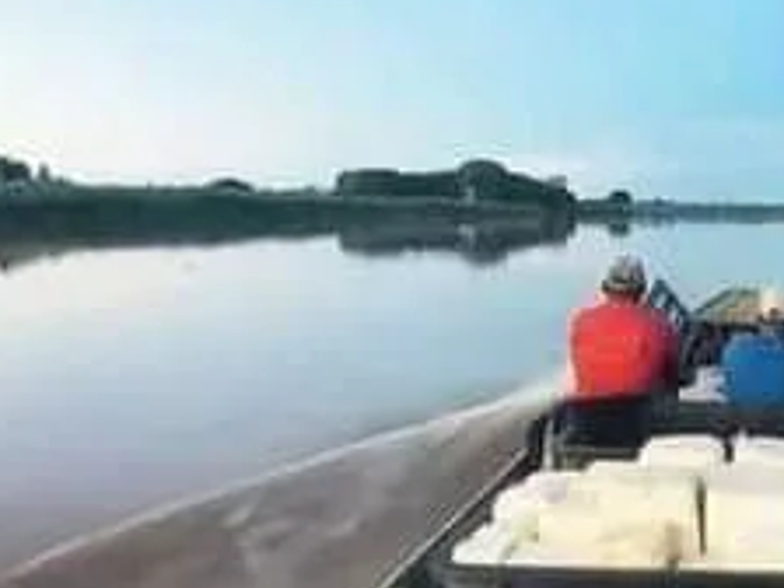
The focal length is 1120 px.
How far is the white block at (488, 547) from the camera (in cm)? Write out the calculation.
Edge pixels: (455, 544), (515, 544)
Actual size ≈ 23.6 cm
Size in pixels = 515 - 455 = 60 px
Depth = focal length * actual size / size in pixels = 1120 * 23.6 / 60 = 440.5 cm
